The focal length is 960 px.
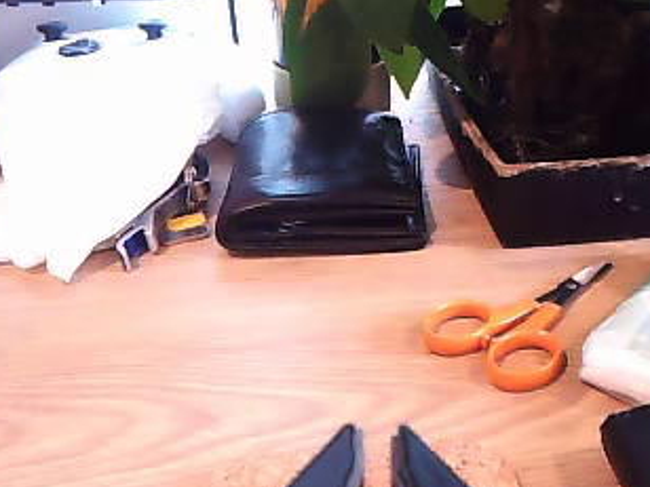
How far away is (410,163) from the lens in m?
0.47

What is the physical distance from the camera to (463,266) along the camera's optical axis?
41.2 centimetres

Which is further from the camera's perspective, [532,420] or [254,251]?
[254,251]

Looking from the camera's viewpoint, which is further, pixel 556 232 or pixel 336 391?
pixel 556 232

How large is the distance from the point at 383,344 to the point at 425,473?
256 mm

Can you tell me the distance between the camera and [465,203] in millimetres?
459

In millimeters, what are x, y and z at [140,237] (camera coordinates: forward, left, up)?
(437, 83, 3)

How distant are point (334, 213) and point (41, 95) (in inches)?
6.05

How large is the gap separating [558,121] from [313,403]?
174 mm

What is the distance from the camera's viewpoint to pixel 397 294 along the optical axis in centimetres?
39.7

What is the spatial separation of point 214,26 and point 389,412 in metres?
0.31

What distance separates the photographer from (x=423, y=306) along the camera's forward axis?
0.39 m

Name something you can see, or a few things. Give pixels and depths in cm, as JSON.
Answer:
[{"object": "white crumpled bag", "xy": [93, 152], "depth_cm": 43.9}, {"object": "black wallet", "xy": [319, 182], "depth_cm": 43.1}, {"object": "potted plant", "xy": [602, 15], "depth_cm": 40.3}]

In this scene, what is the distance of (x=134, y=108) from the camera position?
44.7 cm

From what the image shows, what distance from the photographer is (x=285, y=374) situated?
0.36 meters

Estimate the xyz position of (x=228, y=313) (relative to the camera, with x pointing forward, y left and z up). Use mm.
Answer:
(393, 39, -29)

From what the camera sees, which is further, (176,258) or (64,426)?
(176,258)

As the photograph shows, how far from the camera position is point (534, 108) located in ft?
1.38
